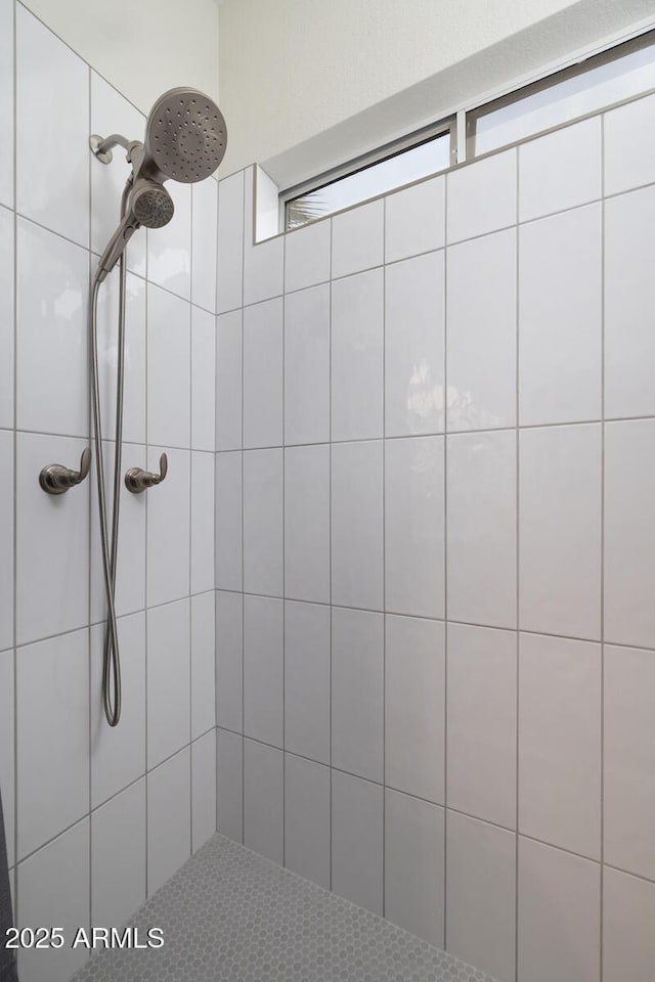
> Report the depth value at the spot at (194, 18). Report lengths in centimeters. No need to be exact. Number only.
141
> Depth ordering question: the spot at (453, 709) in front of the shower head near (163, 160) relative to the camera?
no
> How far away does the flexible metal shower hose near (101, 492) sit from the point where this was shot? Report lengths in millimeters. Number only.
1088
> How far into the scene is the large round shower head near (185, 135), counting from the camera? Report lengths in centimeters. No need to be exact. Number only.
93
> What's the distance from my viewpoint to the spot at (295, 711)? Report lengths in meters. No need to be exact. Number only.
1.33
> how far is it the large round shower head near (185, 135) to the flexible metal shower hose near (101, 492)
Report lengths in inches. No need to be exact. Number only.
26
